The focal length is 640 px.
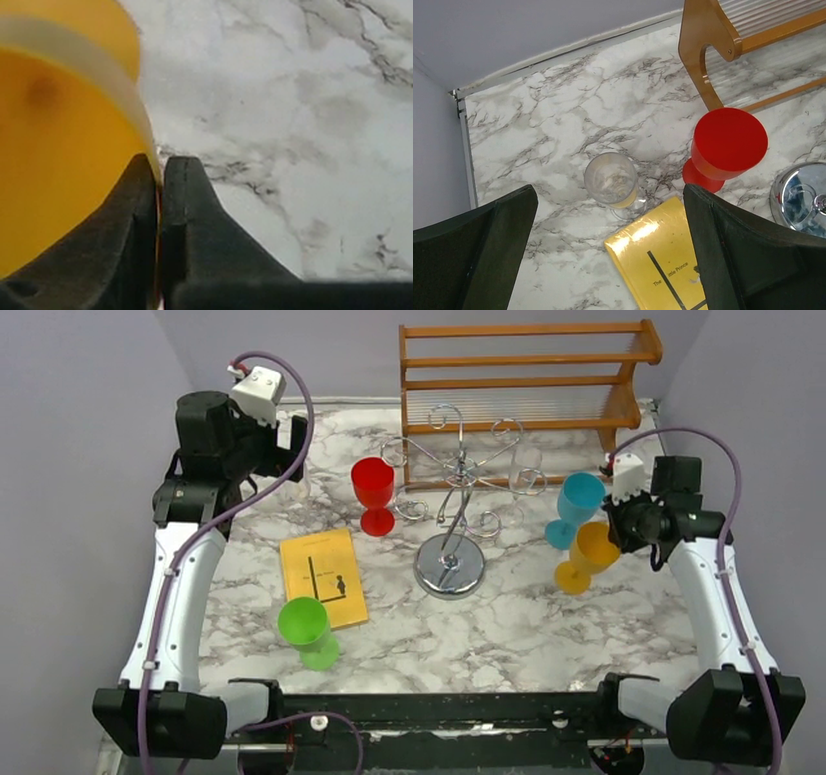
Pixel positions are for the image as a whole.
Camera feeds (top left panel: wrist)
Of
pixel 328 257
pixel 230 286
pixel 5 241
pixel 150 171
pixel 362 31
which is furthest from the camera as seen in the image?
pixel 328 257

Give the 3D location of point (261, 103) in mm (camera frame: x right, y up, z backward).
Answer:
(26, 25, -303)

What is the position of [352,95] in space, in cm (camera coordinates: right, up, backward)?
(7.1, 2.9, -30.9)

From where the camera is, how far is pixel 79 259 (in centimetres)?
8.7

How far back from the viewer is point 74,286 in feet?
0.252

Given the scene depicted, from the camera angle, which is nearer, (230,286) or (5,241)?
(230,286)

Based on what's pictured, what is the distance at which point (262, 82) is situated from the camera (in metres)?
0.300

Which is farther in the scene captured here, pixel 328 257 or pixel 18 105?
pixel 328 257

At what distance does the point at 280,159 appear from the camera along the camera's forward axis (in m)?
0.314

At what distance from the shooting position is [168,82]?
29.3cm

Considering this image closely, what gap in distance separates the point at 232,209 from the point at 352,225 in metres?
0.064

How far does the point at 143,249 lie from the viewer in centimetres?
9.6

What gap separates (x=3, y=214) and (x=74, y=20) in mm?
117

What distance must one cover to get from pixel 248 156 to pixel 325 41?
6.7 centimetres

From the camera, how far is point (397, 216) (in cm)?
33.3

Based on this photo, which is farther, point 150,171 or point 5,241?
point 5,241

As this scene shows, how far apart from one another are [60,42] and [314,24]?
17.3 cm

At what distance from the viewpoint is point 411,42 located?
0.999 feet

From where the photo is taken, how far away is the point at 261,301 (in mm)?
35

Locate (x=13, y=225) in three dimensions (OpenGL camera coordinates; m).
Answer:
(-0.055, -0.020, -0.182)

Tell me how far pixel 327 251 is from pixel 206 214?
9.43 inches

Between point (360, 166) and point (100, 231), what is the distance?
9.55 inches

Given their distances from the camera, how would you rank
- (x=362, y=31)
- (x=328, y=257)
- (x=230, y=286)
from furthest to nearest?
(x=328, y=257), (x=362, y=31), (x=230, y=286)
